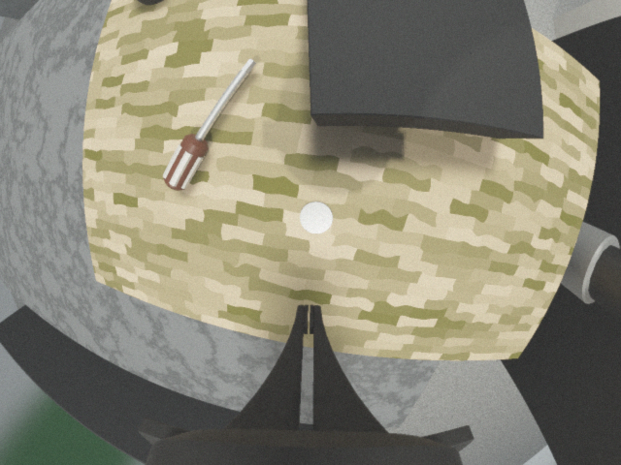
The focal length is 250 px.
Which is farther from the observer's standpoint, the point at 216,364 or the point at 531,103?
the point at 216,364

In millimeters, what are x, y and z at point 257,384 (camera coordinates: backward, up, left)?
(-261, -180, 63)

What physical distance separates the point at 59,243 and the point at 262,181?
331 mm

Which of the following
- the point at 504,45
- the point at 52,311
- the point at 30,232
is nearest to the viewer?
the point at 504,45

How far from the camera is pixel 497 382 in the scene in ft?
4.23

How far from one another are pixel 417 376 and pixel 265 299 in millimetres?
190

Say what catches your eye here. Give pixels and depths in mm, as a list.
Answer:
- coin [315, 217]: 189 mm
- screwdriver [196, 143]: 162 mm

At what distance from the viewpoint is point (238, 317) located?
8.98 inches

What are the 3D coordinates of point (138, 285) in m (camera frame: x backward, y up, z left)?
(-0.233, -0.058, 0.190)

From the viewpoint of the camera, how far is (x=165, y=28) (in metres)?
0.15

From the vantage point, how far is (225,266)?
21.2cm

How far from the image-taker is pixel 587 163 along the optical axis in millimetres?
142

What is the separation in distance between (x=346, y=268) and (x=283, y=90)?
0.14m

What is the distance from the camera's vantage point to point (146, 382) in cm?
42.8

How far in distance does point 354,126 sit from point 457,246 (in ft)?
0.41

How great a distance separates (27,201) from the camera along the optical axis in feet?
0.75

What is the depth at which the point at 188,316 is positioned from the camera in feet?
0.78

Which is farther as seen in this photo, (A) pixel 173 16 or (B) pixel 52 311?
(B) pixel 52 311
